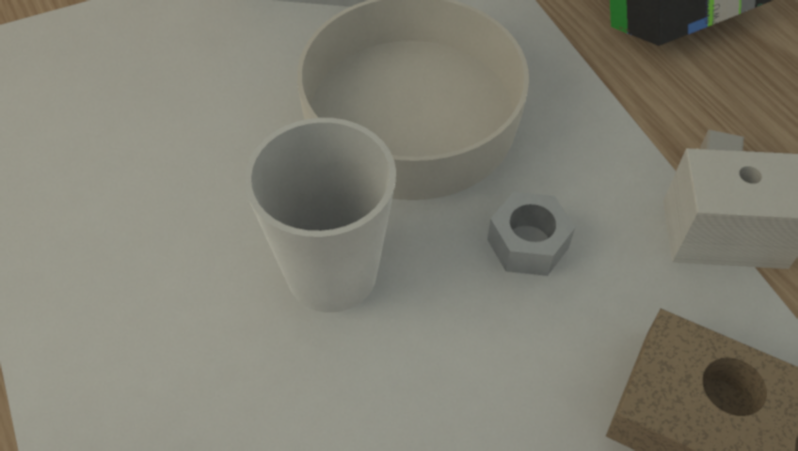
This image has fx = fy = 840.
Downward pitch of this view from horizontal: 55°
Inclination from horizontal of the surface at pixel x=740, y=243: 90°
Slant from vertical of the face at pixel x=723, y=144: 90°
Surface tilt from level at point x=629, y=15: 90°
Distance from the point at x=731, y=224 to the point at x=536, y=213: 9.8 centimetres
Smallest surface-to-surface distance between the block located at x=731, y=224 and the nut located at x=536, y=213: 5.5 centimetres
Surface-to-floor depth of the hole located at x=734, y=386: 2.4 centimetres
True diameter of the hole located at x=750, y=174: 1.1 centimetres
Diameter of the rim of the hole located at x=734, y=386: 2.9 centimetres
